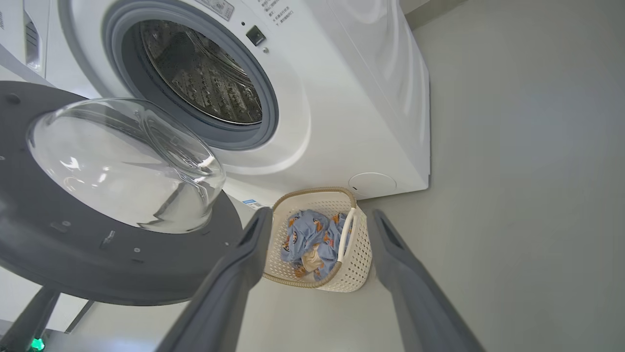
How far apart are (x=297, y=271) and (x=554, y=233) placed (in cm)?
51.3

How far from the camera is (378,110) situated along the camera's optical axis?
0.382 meters

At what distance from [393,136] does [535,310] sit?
326mm

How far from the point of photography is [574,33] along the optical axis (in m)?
0.521

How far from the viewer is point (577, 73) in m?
0.472

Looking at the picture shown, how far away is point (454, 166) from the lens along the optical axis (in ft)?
1.768

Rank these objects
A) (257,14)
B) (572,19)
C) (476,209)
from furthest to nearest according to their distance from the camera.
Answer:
(572,19), (476,209), (257,14)

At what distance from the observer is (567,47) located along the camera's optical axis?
20.29 inches

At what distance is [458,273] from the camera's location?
42.0cm

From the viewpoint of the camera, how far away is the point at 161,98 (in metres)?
0.526

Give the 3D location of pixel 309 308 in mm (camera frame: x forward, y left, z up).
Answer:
(572, 6, -315)

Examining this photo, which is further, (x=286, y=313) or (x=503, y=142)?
(x=286, y=313)

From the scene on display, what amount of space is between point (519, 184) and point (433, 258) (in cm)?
20.6

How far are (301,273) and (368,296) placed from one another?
0.187 m

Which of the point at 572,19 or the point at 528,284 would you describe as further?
the point at 572,19

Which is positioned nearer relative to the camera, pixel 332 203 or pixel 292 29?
pixel 292 29

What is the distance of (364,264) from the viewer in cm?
48.5

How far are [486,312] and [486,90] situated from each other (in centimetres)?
50.8

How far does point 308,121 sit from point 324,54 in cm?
13.7

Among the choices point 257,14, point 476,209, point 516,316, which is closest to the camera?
point 257,14

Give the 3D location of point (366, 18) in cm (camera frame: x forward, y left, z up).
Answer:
(40.8, -9.3, 26.4)

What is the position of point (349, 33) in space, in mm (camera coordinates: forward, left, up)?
(347, -54, 202)

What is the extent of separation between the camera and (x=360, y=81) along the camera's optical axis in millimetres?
351
